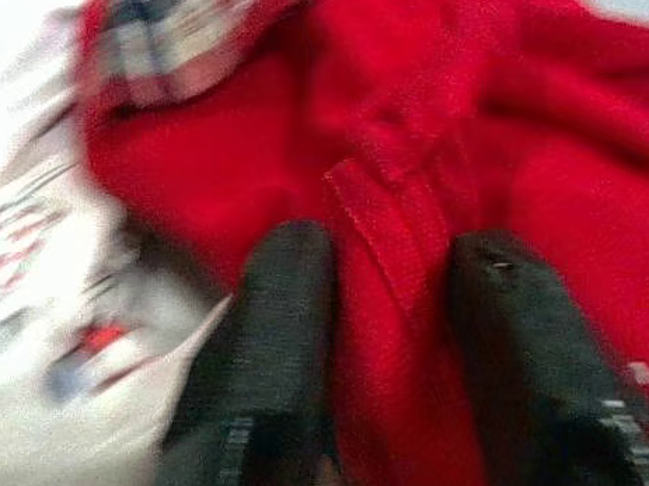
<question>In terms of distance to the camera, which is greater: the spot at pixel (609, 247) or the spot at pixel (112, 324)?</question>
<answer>The spot at pixel (112, 324).</answer>
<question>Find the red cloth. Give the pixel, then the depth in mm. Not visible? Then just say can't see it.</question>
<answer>(400, 193), 103 mm</answer>
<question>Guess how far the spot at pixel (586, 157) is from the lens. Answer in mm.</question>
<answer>124 mm.</answer>
